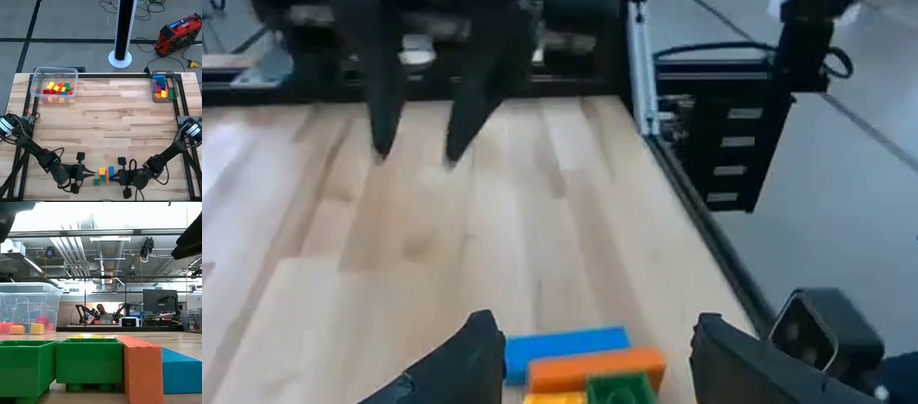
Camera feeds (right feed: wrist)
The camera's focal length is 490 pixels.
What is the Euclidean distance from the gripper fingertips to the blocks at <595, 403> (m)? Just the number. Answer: 0.15
